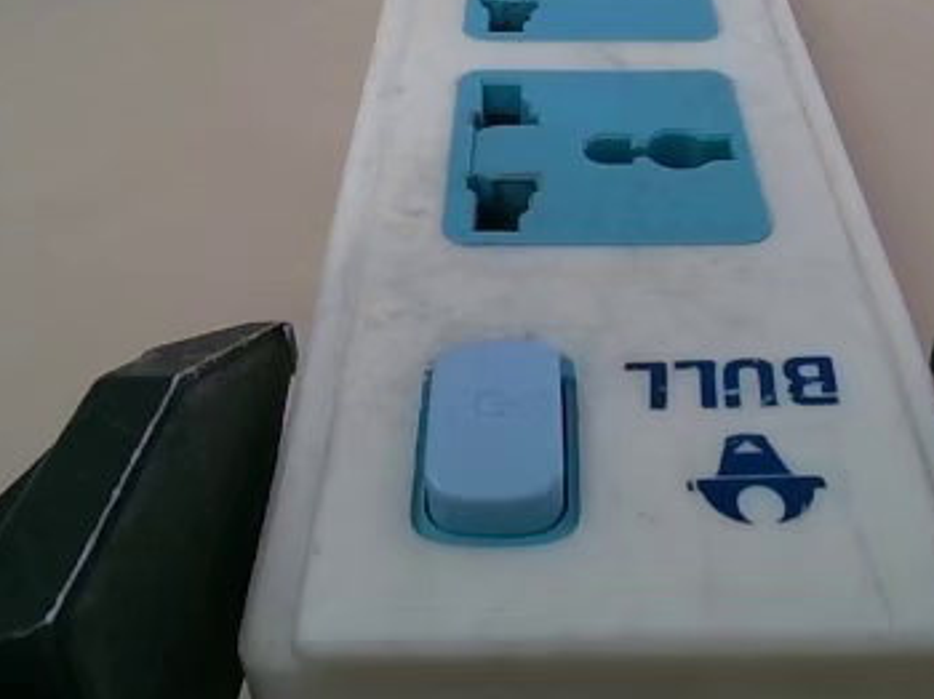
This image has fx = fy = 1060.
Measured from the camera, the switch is 8 cm away.
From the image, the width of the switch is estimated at 1 cm.
